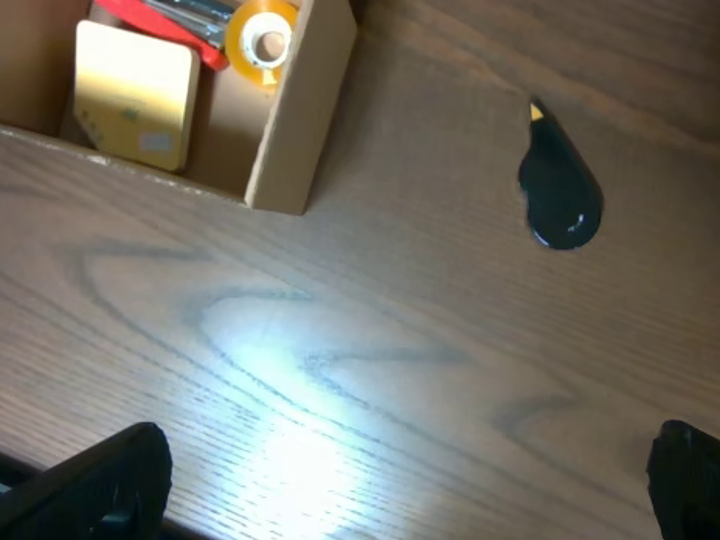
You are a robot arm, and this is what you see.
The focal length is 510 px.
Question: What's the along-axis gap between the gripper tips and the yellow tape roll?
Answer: 29.2 cm

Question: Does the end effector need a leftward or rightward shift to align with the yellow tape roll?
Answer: left

